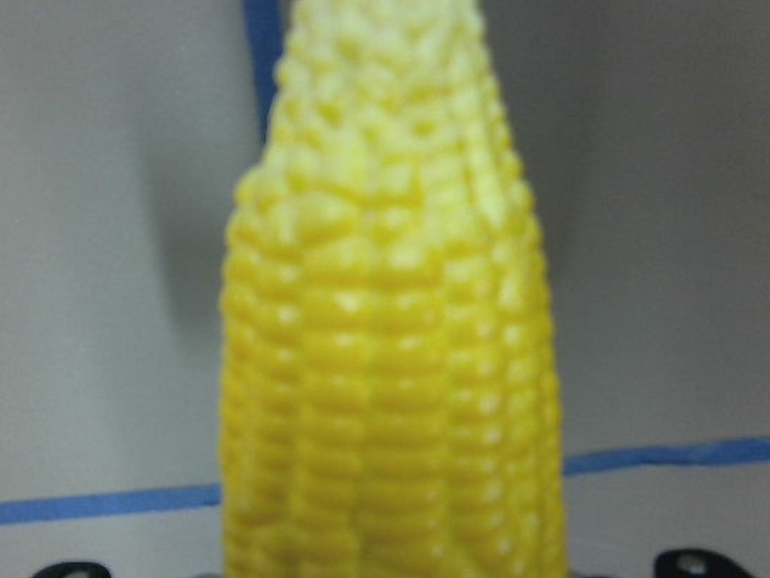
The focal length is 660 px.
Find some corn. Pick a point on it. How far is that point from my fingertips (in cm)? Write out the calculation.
Where the fingertips would meet: pixel (370, 530), depth ~ 16.0 cm
Corn: pixel (392, 455), depth ~ 9.3 cm
Forward = object depth - fingertip depth = 9.3 - 16.0 = -6.7 cm
Right of the fingertips ~ -0.2 cm
Down from the fingertips ~ -3.5 cm
Distance = sqrt(forward**2 + right**2 + down**2) = sqrt((-6.7)**2 + (-0.2)**2 + (-3.5)**2) = 7.6 cm
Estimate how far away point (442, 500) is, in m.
0.095
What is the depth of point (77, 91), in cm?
17.7
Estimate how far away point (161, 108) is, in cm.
17.8
